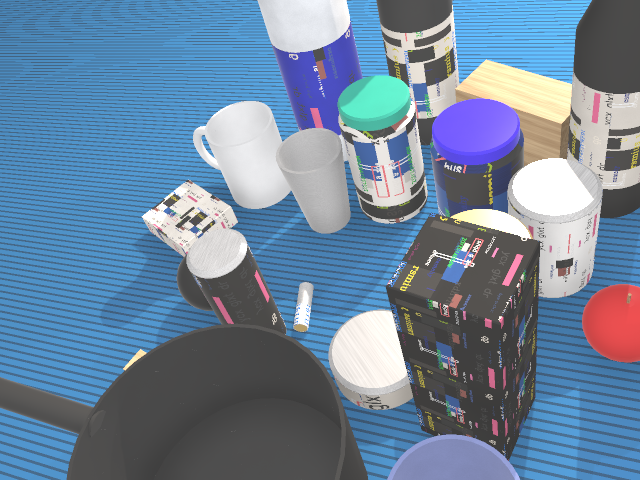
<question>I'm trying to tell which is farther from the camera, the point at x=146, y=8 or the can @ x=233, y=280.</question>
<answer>That would be the point at x=146, y=8.</answer>
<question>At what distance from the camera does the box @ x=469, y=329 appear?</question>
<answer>Roughly 387 millimeters.</answer>
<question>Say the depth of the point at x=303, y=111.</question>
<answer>Looks like 742 millimeters.</answer>
